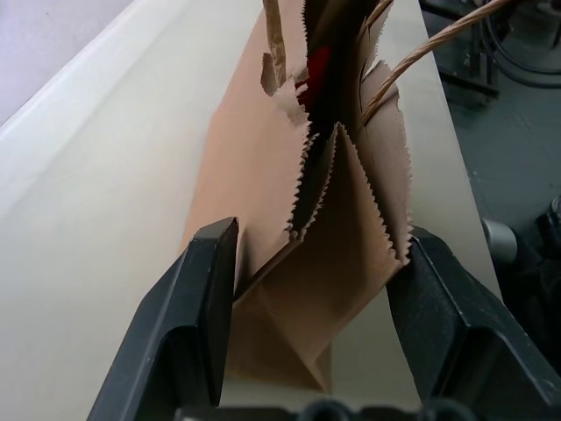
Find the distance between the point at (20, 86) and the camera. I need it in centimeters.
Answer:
28.8 cm
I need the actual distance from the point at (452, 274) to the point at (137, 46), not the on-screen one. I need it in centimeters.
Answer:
38.0 cm
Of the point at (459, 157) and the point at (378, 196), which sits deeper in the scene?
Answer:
the point at (459, 157)
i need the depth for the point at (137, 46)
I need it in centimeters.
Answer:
34.9 cm
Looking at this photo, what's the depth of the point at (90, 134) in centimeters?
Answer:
26.4 cm
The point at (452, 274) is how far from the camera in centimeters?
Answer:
6.7 cm
